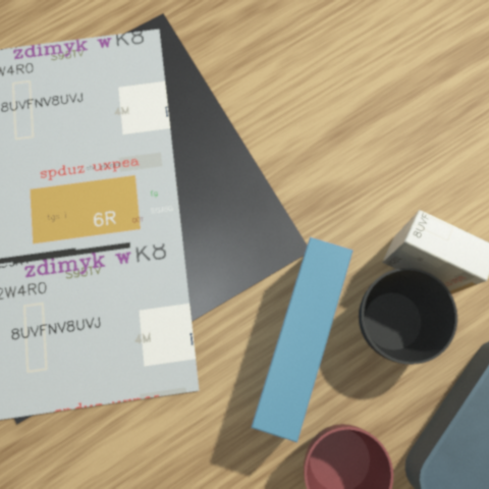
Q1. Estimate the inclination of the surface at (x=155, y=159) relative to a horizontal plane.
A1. 0°

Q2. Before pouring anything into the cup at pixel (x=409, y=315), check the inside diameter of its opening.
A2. 6.0 cm

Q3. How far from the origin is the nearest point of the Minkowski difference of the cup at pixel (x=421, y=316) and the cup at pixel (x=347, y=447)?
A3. 4.7 cm

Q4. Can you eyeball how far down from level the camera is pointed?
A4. 78°

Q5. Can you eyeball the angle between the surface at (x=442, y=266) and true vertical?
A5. 0°

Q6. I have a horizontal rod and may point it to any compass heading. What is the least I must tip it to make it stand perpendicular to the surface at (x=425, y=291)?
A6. 10°

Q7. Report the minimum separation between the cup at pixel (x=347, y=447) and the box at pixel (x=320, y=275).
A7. 1.0 cm

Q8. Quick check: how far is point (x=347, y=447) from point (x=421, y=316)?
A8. 11.0 cm

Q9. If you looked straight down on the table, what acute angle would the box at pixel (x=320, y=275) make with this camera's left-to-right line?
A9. 72°

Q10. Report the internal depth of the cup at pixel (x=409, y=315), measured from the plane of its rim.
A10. 5.4 cm

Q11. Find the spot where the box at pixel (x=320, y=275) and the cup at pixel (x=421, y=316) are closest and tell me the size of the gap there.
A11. 1.6 cm

